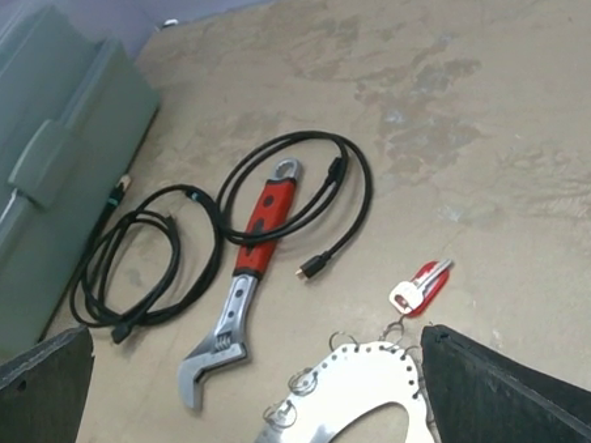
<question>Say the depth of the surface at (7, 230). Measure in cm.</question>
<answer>Its depth is about 58.0 cm.</answer>
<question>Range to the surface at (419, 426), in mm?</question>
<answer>That's 368 mm.</answer>
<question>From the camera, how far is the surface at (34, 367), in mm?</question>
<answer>Roughly 106 mm from the viewpoint.</answer>
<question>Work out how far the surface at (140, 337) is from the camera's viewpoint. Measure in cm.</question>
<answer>Approximately 54.9 cm.</answer>
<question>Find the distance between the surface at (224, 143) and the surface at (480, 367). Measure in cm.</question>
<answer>My estimate is 58.1 cm.</answer>
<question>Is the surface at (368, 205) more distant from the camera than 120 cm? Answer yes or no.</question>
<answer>no</answer>
